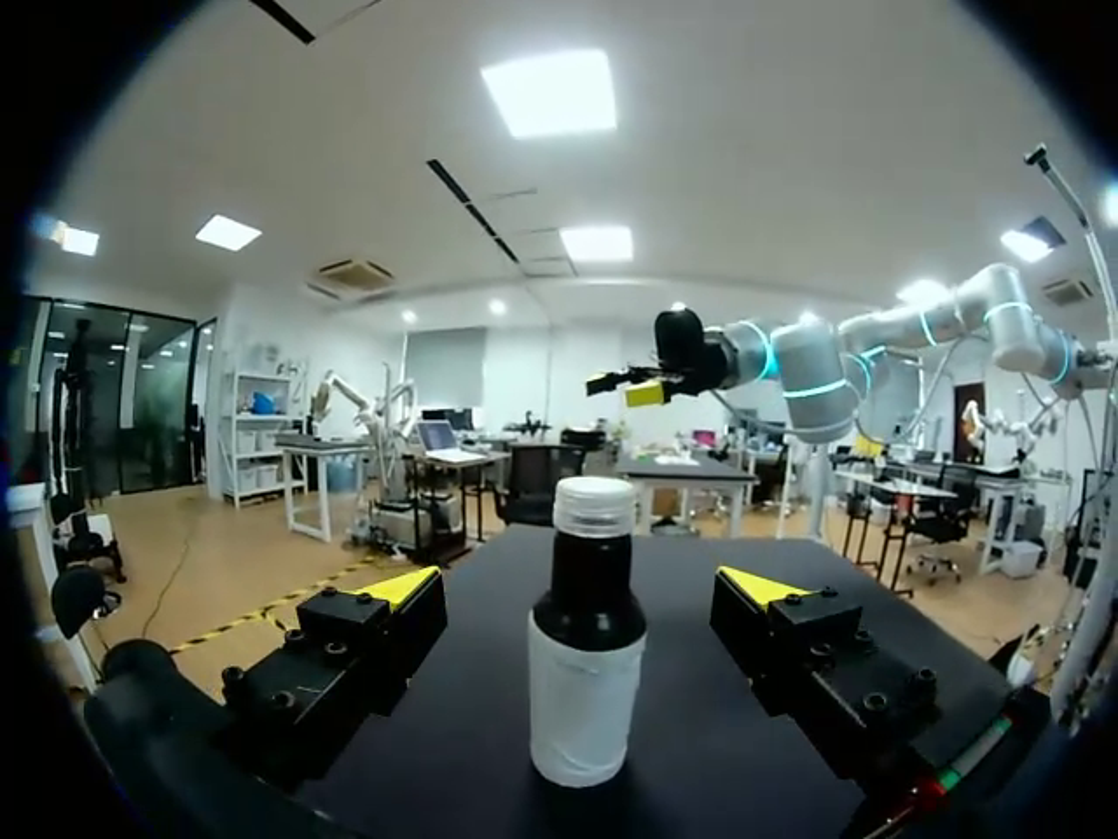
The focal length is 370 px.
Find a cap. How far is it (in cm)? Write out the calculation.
Position in the image: (594, 506)
Edge pixels: (554, 504), (635, 510)
Apparent span = √((635 - 554)² + (510 - 504)²) = 81 px
True span ≈ 3.5 cm
Depth = focal length · true span / apparent span = 370 · 3.5 / 81 = 16.0 cm
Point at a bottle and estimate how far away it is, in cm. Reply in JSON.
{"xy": [587, 698], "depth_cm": 14.0}
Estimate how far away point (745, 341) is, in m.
0.467
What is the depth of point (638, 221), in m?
2.200
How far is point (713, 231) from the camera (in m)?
2.209
